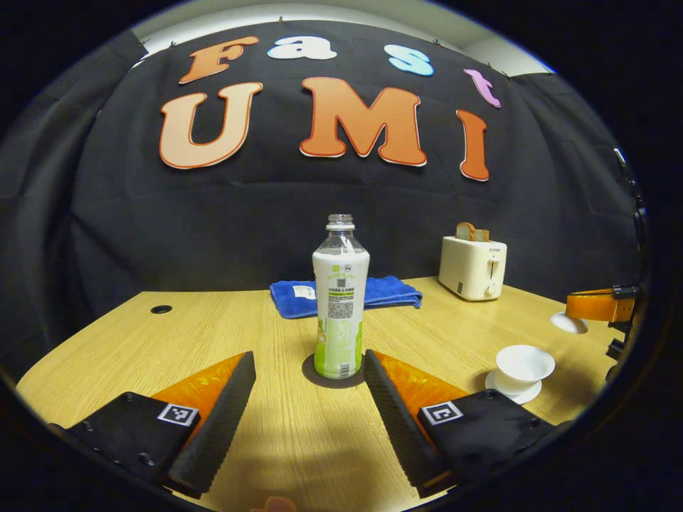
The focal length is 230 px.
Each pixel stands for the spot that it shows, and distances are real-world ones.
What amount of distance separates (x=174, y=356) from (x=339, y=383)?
0.873 feet

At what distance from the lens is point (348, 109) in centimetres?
53.5

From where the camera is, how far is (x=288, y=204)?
56.5cm

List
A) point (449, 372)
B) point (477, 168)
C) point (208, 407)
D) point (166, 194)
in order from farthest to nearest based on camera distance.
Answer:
point (477, 168)
point (166, 194)
point (449, 372)
point (208, 407)

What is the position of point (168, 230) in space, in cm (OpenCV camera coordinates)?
(-45.9, -8.2, 48.0)

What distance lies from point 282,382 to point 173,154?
0.662 meters

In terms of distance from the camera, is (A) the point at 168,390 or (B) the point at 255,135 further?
(B) the point at 255,135

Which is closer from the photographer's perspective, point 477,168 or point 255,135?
point 255,135

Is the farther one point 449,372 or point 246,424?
point 449,372

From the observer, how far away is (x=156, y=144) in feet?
1.337

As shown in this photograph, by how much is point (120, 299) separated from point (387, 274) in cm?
86.4

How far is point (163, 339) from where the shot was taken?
301 millimetres

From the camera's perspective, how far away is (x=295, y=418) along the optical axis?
0.608ft

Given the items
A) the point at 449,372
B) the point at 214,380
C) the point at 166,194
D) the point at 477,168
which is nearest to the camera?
the point at 214,380

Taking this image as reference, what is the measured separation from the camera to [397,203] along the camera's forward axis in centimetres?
64.4

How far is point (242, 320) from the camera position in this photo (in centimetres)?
42.9

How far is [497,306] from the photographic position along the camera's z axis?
1.626ft

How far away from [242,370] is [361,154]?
24.66 inches

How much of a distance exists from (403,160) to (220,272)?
64.0cm

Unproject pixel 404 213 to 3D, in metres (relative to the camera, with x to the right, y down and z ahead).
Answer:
(0.191, -0.143, 0.655)

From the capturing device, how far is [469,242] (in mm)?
537

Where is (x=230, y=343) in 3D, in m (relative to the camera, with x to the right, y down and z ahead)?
(-0.188, 0.175, 0.333)

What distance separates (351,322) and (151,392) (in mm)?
288
